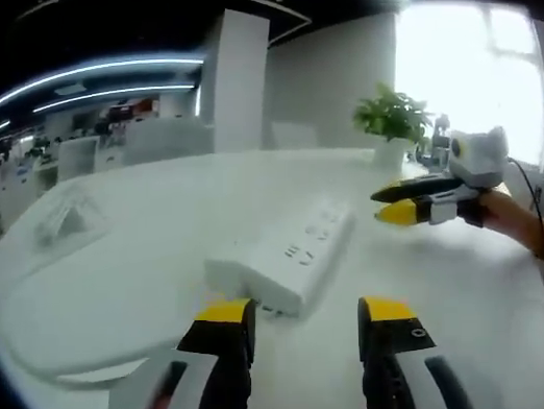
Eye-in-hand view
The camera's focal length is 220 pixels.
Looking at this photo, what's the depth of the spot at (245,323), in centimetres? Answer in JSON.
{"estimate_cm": 8.7}
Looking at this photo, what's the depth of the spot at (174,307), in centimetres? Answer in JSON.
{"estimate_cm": 14.8}
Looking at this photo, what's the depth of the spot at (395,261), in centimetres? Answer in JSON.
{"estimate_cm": 19.9}
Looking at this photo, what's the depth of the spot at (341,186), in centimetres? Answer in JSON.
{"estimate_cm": 43.2}
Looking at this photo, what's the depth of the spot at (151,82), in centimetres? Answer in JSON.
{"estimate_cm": 325.4}
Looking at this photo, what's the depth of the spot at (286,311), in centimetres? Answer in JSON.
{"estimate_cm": 14.7}
